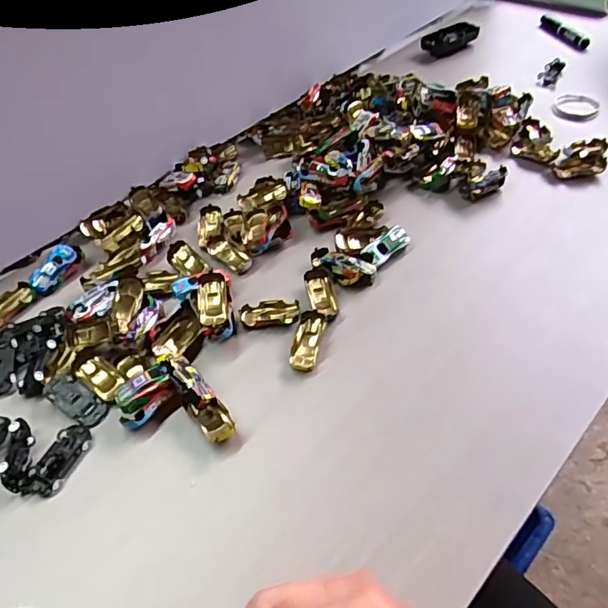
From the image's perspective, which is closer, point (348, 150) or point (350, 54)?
point (348, 150)

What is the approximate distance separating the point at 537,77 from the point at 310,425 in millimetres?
687

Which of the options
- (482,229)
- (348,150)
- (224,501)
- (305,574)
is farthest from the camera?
(348,150)

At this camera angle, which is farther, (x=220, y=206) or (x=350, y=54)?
(x=350, y=54)

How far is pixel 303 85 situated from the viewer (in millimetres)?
840

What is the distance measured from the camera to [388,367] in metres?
0.52

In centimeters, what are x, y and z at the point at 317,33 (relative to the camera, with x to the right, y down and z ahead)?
(2.5, -51.0, 97.4)

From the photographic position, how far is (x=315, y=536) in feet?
1.31

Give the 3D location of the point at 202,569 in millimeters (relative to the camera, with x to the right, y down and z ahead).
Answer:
(-75, 196, 382)

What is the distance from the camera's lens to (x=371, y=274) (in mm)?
559

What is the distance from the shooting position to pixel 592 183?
2.126 feet

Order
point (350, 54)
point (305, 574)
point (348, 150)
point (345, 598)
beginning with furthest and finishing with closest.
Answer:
point (350, 54), point (348, 150), point (305, 574), point (345, 598)

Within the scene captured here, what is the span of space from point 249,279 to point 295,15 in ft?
2.23

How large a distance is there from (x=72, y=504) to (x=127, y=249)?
0.30 metres

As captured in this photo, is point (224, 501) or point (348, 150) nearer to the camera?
point (224, 501)

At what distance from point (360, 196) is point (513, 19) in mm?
605

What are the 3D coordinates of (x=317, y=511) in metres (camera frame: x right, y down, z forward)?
(0.011, 0.166, 0.415)

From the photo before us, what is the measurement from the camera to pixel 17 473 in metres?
0.44

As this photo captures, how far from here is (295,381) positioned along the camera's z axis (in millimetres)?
497

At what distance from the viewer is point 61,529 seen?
42.3cm

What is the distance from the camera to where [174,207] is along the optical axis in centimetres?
68.5

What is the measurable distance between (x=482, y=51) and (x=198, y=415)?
2.642 feet

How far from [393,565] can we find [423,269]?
321 mm
